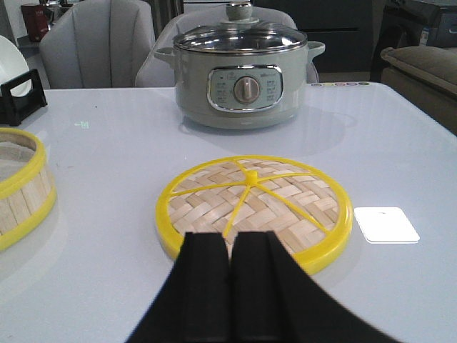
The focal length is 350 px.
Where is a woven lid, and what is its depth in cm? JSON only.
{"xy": [229, 196], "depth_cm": 37.9}
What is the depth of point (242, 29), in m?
0.594
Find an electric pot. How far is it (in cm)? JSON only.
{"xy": [240, 68], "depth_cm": 53.7}
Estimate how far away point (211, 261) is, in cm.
9.5
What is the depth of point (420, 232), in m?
0.379
